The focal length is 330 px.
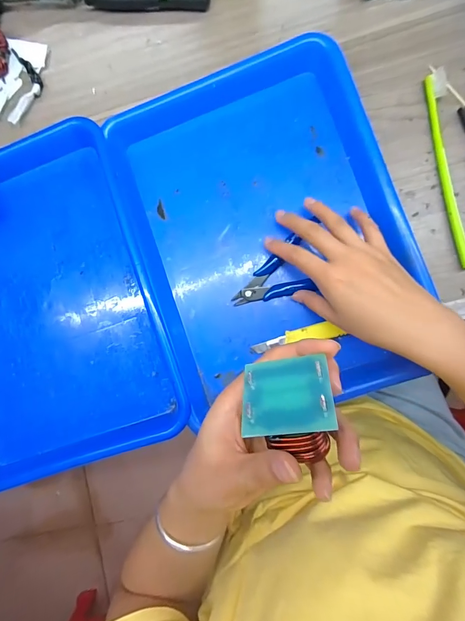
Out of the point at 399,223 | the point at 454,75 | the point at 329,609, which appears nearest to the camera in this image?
the point at 329,609

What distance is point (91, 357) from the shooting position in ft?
1.165

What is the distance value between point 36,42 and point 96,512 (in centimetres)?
126.9

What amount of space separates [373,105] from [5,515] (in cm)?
147.3

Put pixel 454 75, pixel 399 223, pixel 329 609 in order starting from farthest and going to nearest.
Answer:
pixel 454 75 > pixel 399 223 > pixel 329 609

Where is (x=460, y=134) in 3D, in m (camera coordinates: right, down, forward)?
(0.220, -0.170, 0.320)

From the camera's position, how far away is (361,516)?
0.251 m

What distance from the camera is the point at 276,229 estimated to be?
33.1 cm

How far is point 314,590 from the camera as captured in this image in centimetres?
19.9

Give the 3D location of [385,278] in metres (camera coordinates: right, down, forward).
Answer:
(0.117, -0.024, 0.255)

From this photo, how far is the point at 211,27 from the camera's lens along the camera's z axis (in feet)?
1.162

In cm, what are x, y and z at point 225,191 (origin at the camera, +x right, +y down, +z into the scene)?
(-0.8, -12.5, 34.7)

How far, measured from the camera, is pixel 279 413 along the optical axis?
6.64 inches

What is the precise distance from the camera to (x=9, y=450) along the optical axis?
0.362 metres

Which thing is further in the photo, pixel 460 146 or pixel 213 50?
pixel 213 50

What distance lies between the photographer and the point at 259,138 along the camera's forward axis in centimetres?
34.0

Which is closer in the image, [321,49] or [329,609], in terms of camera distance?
[329,609]

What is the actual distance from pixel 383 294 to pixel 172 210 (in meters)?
0.224

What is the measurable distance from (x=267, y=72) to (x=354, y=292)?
0.234m

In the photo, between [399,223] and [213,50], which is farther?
[213,50]

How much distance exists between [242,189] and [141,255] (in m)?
0.123

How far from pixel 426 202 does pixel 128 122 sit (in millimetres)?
306

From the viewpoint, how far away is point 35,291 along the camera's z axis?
1.194ft
